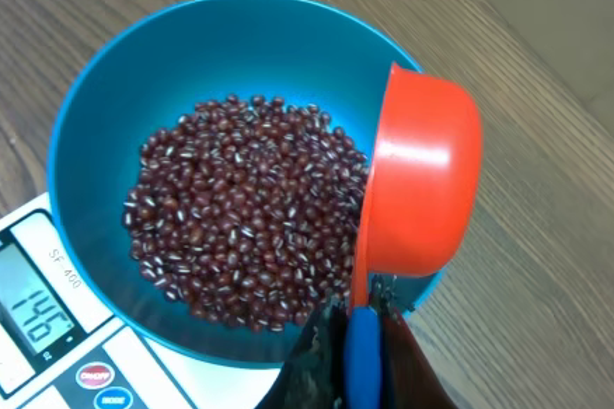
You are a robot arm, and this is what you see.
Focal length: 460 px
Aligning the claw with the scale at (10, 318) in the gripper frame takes 0.170 m to the left and 0.084 m down.
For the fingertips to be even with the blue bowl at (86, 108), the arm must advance 0.103 m.
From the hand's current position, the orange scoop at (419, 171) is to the right.
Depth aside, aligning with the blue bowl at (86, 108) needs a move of 0.116 m to the left and 0.015 m up.
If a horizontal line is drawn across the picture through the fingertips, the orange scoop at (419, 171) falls above it.
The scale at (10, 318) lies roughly 0.209 m from the fingertips.
